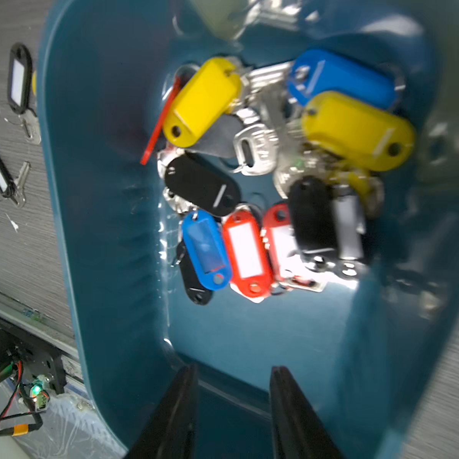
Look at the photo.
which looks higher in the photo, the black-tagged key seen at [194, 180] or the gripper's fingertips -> the black-tagged key seen at [194, 180]
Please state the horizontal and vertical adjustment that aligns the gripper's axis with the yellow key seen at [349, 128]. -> right by 4.2 centimetres and up by 7.6 centimetres
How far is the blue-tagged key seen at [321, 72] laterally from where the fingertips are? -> right by 3.0 centimetres
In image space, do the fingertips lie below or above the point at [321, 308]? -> below
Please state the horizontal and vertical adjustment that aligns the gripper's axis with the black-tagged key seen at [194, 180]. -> left by 2.6 centimetres and up by 4.8 centimetres
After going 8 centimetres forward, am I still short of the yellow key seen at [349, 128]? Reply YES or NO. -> NO
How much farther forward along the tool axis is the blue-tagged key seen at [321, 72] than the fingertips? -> 5.2 centimetres
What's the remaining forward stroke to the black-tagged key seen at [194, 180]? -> 7.5 centimetres
